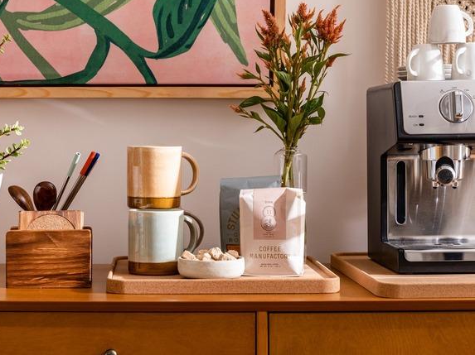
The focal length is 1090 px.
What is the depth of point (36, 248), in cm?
172.8
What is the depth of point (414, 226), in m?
1.821
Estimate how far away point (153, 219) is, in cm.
173.2
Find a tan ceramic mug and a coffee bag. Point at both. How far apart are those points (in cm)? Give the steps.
Tan ceramic mug: at (157, 176), depth ~ 175.0 cm
Coffee bag: at (272, 231), depth ~ 172.1 cm
Difference in the image plane ~ 20.2 cm
Depth difference = 175.0 - 172.1 = 2.9 cm
Total distance = sqrt(difference in the image plane**2 + depth difference**2) = sqrt(20.2**2 + 2.9**2) = 20.4 cm
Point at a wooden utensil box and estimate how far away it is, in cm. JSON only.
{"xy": [49, 258], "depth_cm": 172.8}
